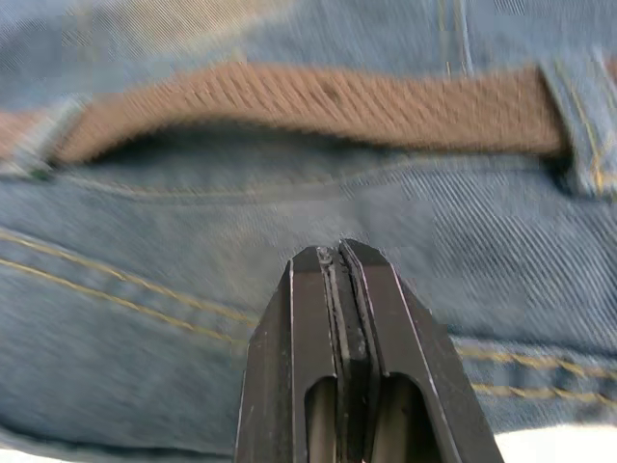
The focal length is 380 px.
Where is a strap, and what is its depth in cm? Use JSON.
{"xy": [499, 111], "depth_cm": 10.1}
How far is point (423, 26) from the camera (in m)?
0.123
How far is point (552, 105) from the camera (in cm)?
9.7
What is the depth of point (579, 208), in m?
0.087
